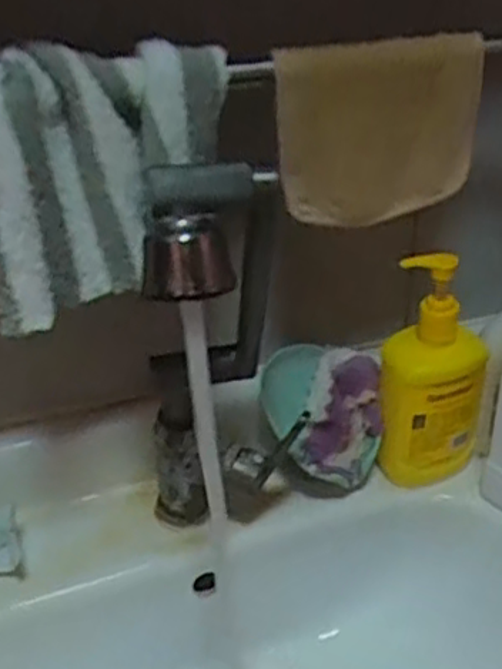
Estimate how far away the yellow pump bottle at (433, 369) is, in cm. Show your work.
Endpoints: (435, 252), (430, 484)
Real size: about 18.7 cm
Size in the image = sqrt((435 - 430)^2 + (484 - 252)^2) = 232 px
Focal length: about 810 px
Distance from the camera = focal length * real size / size in the image = 810 * 18.7 / 232 = 65.3 cm
